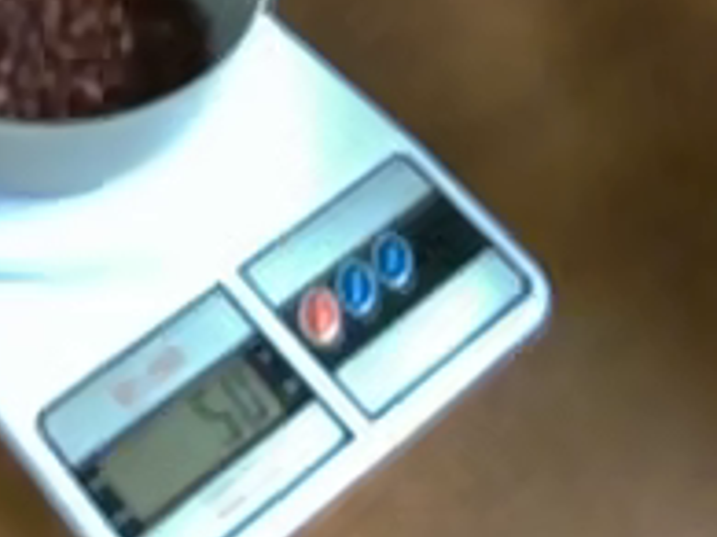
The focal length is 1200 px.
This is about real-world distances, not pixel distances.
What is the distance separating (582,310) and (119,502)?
157mm

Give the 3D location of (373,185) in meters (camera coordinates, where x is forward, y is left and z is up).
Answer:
(0.369, -0.003, 0.025)

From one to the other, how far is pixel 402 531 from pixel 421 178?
0.104 m

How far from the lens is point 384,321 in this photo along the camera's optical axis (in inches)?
13.83

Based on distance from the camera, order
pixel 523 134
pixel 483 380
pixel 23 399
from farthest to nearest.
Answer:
pixel 523 134 > pixel 483 380 > pixel 23 399

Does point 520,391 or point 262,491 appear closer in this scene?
point 262,491

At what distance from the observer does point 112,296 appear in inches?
13.04

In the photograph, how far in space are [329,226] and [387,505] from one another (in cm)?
8.0

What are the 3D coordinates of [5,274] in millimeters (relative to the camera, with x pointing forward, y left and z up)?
(318, 96, -2)

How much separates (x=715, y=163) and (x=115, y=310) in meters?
0.209

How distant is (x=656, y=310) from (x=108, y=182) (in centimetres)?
17.3

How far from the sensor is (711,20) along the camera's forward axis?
46.1 centimetres

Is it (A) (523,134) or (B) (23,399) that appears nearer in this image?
(B) (23,399)

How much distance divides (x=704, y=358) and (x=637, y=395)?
0.083 ft

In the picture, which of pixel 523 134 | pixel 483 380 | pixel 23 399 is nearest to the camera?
pixel 23 399

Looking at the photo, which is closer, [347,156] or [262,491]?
[262,491]

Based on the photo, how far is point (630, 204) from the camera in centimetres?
41.2

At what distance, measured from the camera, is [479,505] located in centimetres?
34.8

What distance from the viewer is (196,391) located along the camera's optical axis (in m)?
0.327

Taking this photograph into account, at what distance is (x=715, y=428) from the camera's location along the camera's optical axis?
1.234 ft

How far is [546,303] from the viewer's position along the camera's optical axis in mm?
371

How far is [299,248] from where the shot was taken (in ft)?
1.160

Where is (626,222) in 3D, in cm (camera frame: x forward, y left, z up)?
(40.8, -8.1, 1.5)
